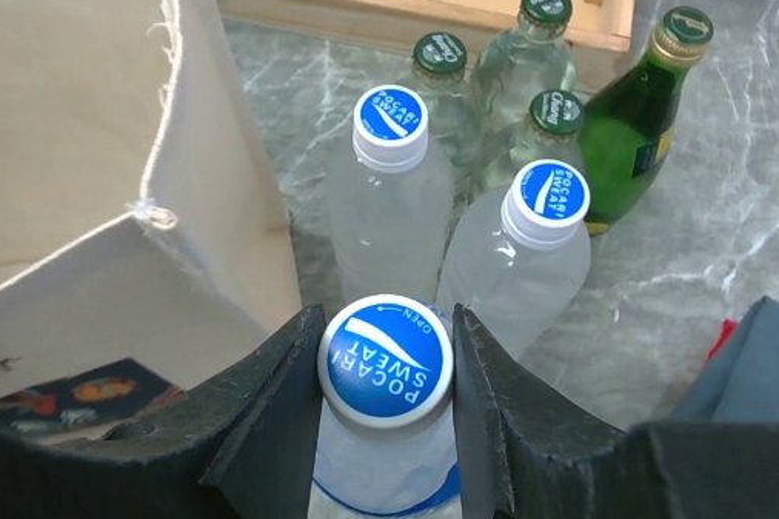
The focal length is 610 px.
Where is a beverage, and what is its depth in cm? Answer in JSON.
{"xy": [624, 142], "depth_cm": 34.9}
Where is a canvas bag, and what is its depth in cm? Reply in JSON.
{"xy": [83, 247], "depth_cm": 15.6}
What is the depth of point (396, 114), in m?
0.239
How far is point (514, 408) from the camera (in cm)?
8.5
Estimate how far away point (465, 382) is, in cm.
10.9
